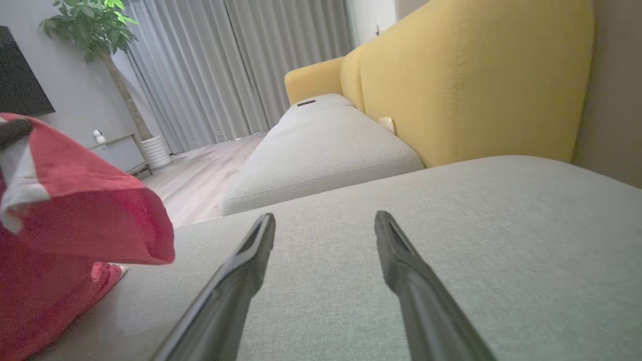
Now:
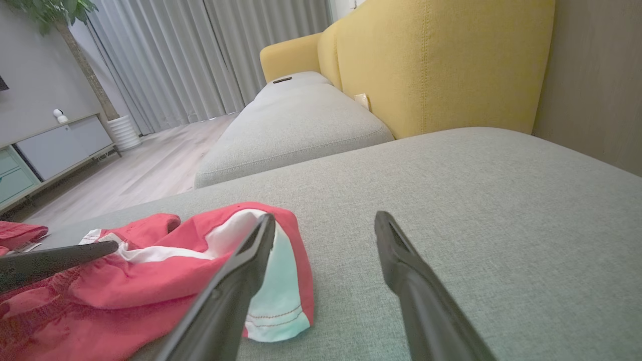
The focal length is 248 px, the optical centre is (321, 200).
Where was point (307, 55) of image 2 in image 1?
[330, 78]
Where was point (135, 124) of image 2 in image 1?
[166, 144]
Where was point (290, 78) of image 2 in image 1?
[313, 101]
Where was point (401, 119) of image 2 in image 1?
[430, 144]
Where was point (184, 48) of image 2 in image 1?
[214, 73]
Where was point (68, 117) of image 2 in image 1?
[106, 137]
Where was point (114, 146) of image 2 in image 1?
[146, 165]
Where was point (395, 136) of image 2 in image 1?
[424, 162]
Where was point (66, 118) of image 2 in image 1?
[104, 138]
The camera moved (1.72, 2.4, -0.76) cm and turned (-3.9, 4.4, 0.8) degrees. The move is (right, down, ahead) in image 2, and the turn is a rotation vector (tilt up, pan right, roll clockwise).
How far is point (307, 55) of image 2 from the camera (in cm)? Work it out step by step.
Match in image 1: (330, 78)
Lens distortion: small
With the camera's turn undone = (330, 78) rotated by (3.9, -4.4, -0.8) degrees = (309, 56)
Shift in x = 309 - 307 = 2 px, too small to triangulate
Depth by eye ~ 253.4 cm
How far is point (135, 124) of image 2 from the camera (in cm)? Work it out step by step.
Match in image 1: (166, 144)
Lens distortion: small
With the camera's turn undone = (166, 144) rotated by (3.9, -4.4, -0.8) degrees = (134, 125)
Shift in x = 134 - 135 = -1 px, too small to triangulate
Depth by eye ~ 353.0 cm
